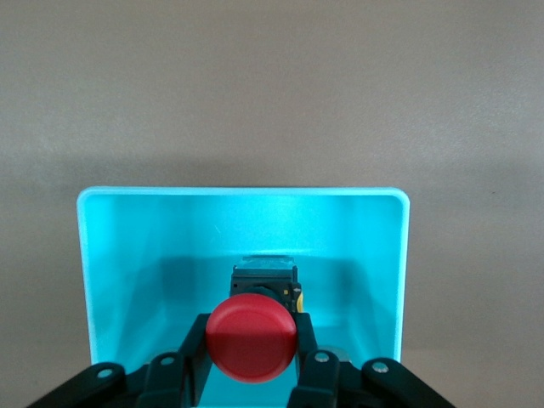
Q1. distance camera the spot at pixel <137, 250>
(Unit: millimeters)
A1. about 185 millimeters

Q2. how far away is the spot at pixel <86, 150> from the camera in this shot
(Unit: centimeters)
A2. about 20.7 centimeters

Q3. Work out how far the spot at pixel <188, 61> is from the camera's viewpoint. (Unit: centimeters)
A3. about 19.8 centimeters

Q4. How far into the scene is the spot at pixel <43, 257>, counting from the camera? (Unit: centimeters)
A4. about 21.8 centimeters

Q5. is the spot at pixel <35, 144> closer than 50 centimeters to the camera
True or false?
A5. true

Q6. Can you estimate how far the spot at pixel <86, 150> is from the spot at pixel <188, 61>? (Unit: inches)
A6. about 3.4 inches

